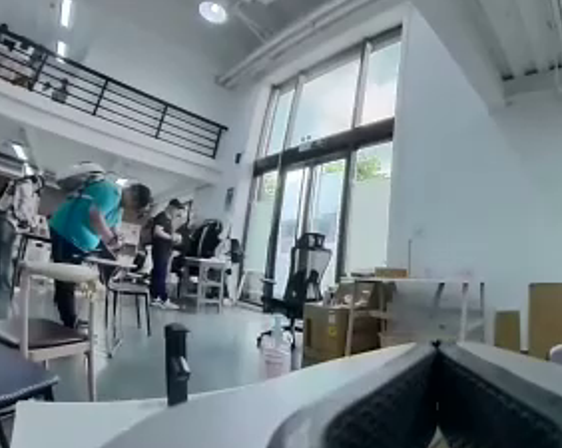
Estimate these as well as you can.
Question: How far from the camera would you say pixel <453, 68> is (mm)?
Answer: 2574

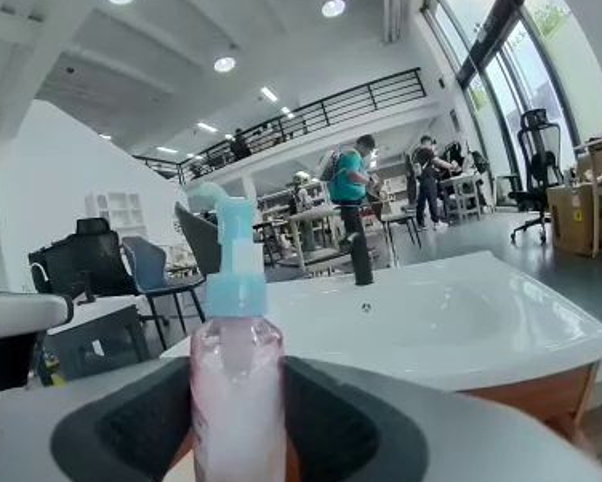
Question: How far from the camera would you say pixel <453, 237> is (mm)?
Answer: 3035

